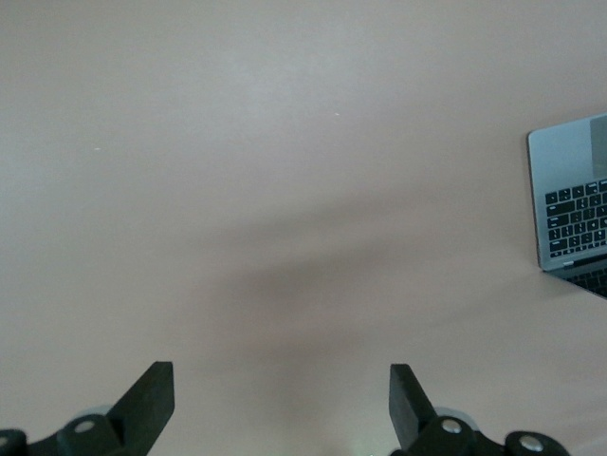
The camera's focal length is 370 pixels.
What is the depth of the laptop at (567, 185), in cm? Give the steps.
Real size ≈ 23.1 cm
Endpoints: (567, 123), (567, 280)
Size in the image = 280 - 123 = 157 px
Depth = focal length * real size / size in the image = 370 * 23.1 / 157 = 54.4 cm
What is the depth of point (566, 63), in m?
0.484
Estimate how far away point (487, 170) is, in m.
0.516
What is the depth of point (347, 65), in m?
0.479
